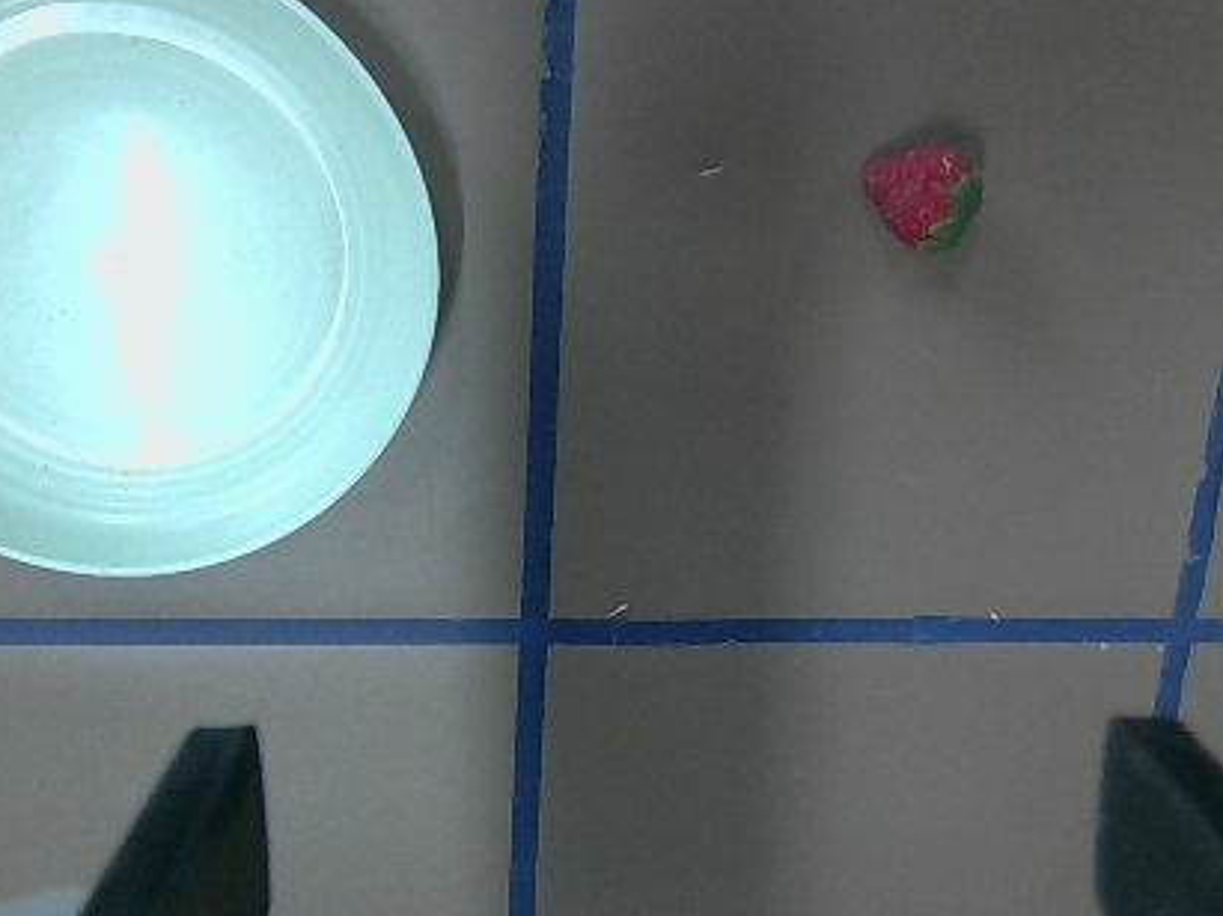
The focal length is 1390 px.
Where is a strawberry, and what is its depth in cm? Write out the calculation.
Position in the image: (923, 191)
Edges: (870, 197), (980, 197)
Size in pixels = 980 - 870 = 110 px
Real size ~ 3.3 cm
Distance from the camera = focal length * real size / size in pixels = 1390 * 3.3 / 110 = 41.7 cm
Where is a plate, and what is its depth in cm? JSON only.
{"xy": [96, 245], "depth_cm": 43.0}
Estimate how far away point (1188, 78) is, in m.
0.449
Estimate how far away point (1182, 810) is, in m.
0.124
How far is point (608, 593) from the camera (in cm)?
48.8
